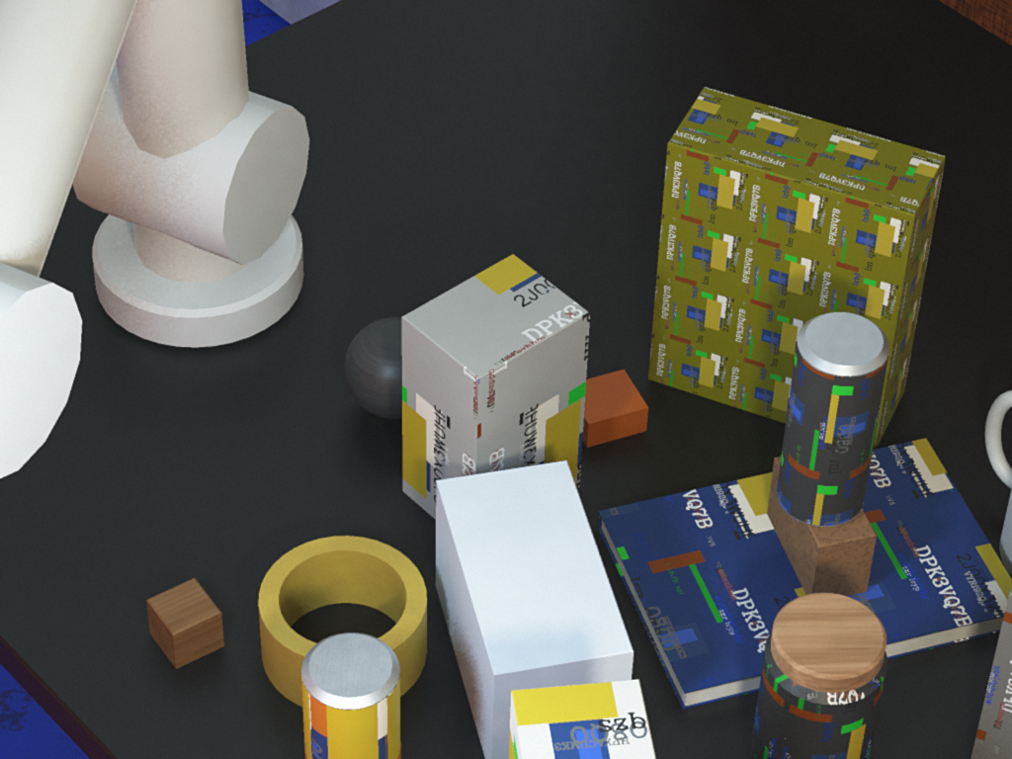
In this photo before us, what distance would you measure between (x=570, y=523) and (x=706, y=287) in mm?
226

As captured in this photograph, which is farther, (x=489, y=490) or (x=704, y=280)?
(x=704, y=280)

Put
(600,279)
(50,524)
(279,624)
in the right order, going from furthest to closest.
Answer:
1. (600,279)
2. (50,524)
3. (279,624)

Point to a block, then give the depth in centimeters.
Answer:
(612, 408), 174.6 centimeters

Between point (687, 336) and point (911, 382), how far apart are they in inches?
6.43

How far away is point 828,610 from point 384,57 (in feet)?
2.394

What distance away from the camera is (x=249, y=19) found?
3529 millimetres

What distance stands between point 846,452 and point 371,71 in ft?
2.043

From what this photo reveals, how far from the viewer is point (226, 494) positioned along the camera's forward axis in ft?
5.619

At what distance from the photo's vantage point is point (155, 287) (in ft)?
5.907

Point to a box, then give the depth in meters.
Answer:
[784, 248], 1.671 meters

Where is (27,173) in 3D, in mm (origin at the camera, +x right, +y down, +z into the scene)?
(-252, -109, 1412)

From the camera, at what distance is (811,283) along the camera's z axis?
66.14 inches

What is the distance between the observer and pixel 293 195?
71.07 inches

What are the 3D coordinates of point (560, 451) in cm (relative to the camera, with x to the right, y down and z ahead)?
(3.4, 4.5, 168.3)

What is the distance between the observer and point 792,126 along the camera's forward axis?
1669 millimetres

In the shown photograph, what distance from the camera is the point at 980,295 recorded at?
1.866 m

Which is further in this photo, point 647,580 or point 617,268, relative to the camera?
point 617,268

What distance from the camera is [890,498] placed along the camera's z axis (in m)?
1.702
